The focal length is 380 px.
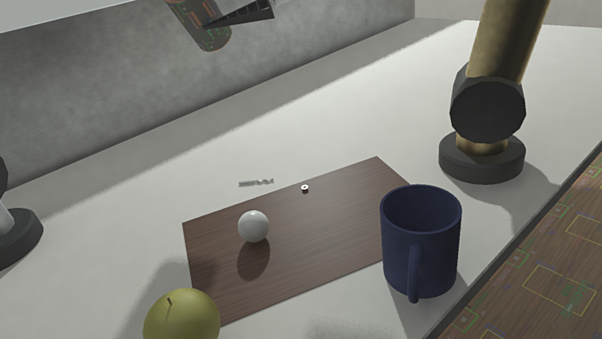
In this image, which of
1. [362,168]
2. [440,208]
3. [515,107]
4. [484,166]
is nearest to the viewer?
[440,208]

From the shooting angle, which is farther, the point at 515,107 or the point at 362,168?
the point at 362,168

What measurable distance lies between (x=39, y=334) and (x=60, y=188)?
1.210 ft

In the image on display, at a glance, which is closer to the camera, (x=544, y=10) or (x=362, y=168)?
(x=544, y=10)

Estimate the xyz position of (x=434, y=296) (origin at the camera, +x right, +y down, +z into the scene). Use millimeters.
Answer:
(143, 136, 410)

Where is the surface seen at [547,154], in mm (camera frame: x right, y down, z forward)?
(382, -23, 594)

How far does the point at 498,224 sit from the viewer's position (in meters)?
0.487

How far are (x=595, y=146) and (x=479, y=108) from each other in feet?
0.791

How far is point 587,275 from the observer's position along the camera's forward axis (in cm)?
126.3

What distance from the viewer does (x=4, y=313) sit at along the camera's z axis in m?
0.491

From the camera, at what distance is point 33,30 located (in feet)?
2.399

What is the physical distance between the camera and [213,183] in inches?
26.58

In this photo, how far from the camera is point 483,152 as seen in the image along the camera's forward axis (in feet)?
1.809

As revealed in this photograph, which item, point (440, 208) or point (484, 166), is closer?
point (440, 208)

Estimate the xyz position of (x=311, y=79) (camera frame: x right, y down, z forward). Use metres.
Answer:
(0.028, -0.244, 1.042)

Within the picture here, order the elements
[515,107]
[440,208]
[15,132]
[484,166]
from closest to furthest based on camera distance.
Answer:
[440,208] → [515,107] → [484,166] → [15,132]

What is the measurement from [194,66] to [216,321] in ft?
2.401

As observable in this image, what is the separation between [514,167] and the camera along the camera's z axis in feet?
1.774

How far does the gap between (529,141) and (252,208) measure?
0.465 metres

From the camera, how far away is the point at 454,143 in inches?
23.46

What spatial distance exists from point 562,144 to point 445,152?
19.9cm

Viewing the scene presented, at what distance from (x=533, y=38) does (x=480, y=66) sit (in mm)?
65

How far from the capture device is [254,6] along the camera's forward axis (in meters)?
0.599
